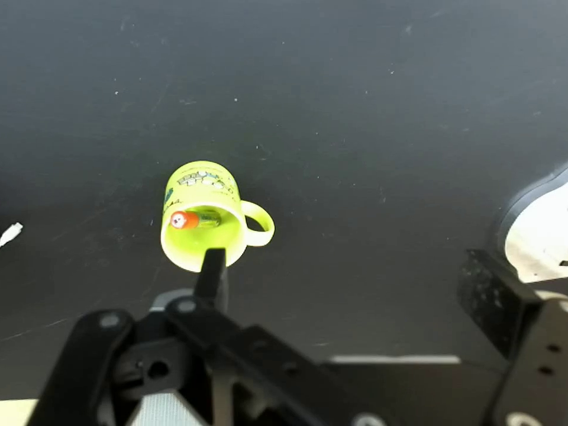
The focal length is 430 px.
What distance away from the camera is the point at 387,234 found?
597mm

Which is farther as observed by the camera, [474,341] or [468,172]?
[474,341]

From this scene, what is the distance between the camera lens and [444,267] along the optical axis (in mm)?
653

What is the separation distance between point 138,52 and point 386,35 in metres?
0.251

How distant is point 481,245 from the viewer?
64.4cm

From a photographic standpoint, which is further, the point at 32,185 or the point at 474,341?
the point at 474,341

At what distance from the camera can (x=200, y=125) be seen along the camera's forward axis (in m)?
0.466

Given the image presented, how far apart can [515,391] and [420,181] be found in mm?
508

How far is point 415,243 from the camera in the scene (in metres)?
0.616

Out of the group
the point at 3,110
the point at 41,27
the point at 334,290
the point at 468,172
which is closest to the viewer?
the point at 41,27

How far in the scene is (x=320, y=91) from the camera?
0.472 meters

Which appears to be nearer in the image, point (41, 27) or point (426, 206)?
point (41, 27)

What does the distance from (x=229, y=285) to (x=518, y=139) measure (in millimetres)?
415

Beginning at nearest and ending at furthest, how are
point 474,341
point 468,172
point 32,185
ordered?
point 32,185 → point 468,172 → point 474,341

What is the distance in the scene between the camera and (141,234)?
524 millimetres

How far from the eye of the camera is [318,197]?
54.4 cm

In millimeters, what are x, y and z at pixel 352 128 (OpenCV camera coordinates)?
(78, -97, 504)

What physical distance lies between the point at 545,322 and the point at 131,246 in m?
0.493

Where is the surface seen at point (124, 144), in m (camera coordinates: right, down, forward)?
(-0.172, -0.074, 0.461)

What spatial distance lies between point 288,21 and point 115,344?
40.0 cm

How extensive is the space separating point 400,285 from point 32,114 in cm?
52.6

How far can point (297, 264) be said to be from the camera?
597 millimetres

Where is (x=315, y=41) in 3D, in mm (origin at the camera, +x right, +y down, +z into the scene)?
(31, -175, 444)
